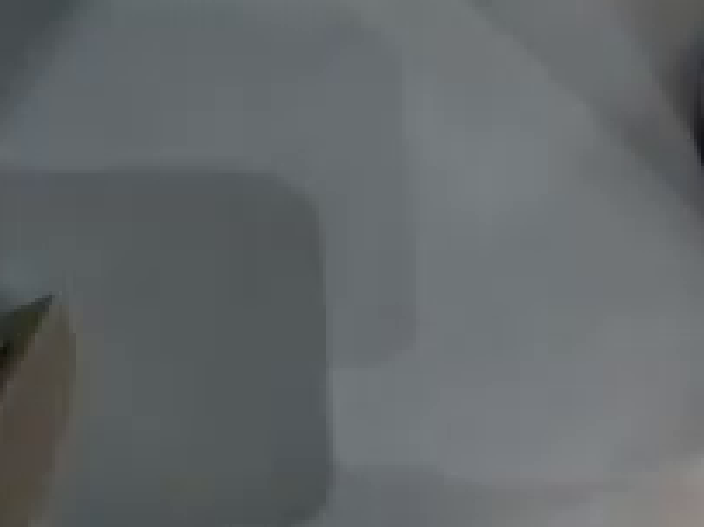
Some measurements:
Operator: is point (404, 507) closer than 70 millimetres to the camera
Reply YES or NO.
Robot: NO
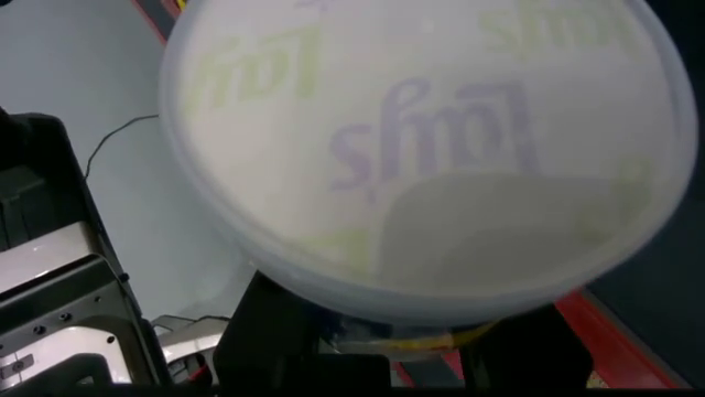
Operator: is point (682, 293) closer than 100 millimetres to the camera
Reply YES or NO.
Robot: NO
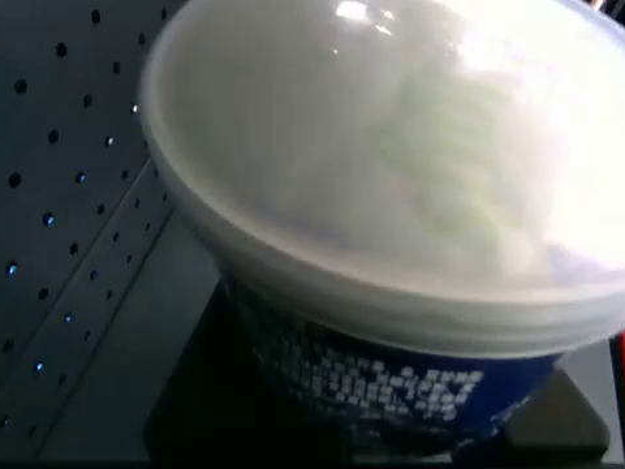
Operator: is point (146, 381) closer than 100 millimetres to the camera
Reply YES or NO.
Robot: NO
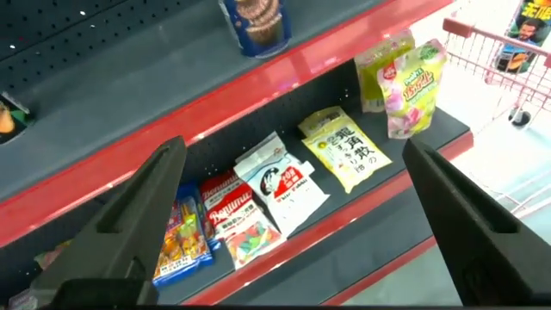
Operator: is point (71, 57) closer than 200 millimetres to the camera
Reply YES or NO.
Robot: NO
